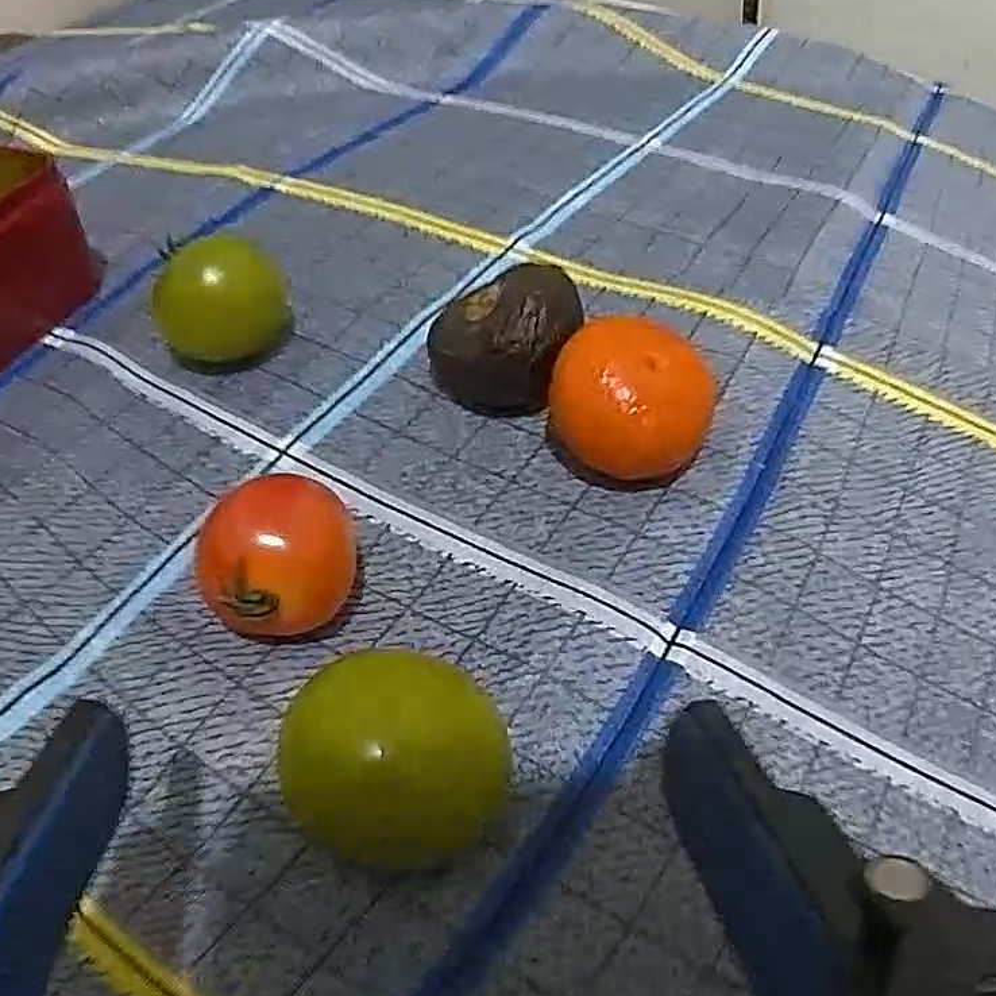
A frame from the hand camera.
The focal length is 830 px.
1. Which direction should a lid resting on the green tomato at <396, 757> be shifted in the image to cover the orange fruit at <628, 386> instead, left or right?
Right.
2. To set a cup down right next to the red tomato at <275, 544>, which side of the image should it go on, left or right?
Left.
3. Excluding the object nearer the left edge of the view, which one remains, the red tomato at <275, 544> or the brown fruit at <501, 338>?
The brown fruit.
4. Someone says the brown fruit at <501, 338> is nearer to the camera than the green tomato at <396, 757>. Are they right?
No.
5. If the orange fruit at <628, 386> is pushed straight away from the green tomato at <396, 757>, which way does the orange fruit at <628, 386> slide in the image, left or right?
Right.
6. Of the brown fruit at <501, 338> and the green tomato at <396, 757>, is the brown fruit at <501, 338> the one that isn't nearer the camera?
Yes.
